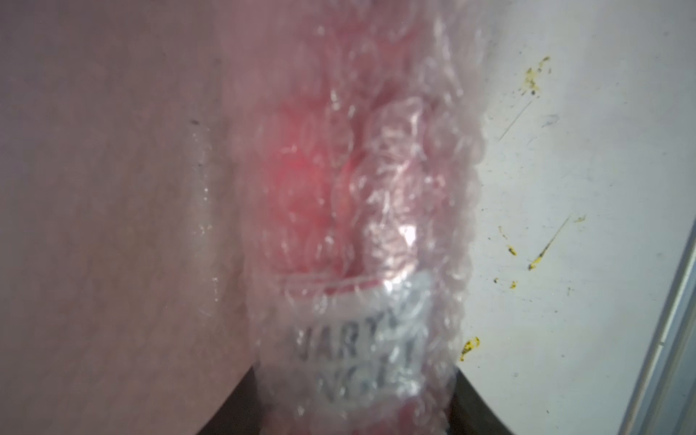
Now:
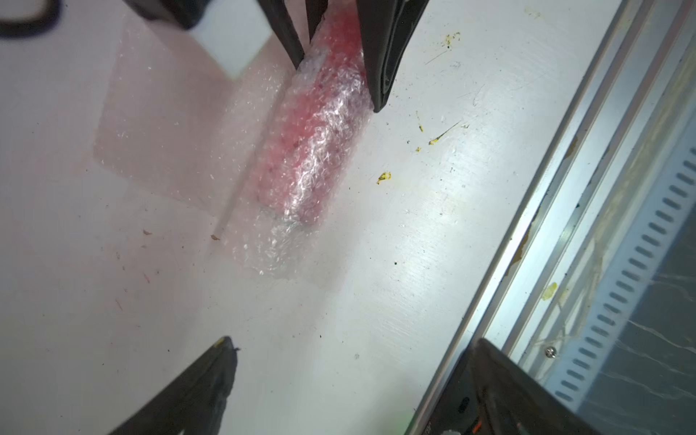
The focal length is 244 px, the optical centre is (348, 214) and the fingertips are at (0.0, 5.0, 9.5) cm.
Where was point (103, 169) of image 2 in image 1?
out of view
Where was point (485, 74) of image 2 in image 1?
[604, 117]
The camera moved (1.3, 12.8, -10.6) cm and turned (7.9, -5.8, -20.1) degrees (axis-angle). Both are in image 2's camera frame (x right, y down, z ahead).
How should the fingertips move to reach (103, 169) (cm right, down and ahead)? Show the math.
In image 1: out of view, so can't triangulate
Estimated depth ~ 21.6 cm
Right of the camera ~ -21.8 cm
Down from the camera ~ -3.7 cm
Offset = (right, down, depth) - fingertips = (-21.8, -3.7, 21.6) - (0.0, 5.0, 9.5) = (-21.8, -8.7, 12.1) cm
Would the fingertips close on that exact spot? no
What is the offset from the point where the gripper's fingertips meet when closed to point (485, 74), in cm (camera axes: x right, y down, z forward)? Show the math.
In image 1: (604, 117)
Lens distortion: small
With the camera's turn undone = (604, 117) rotated by (-7.9, 5.8, 20.1) degrees = (670, 250)
Shift in x = 670 - 485 = 185 px
Pixels from centre = 670 - 348 = 322 px
Depth = (focal length * move right - pixels from centre * move ahead) / shift = (244 * 1.3 - 322 * (-10.6)) / 185 = (317.2 - (-3413.2)) / 185 = 3730.4 / 185 = 20.2 cm
Right of the camera ~ 11.4 cm
Down from the camera ~ -10.9 cm
Offset = (right, down, depth) - fingertips = (11.4, -10.9, 20.2) - (0.0, 5.0, 9.5) = (11.4, -15.9, 10.7) cm
Would the fingertips close on that exact spot? no
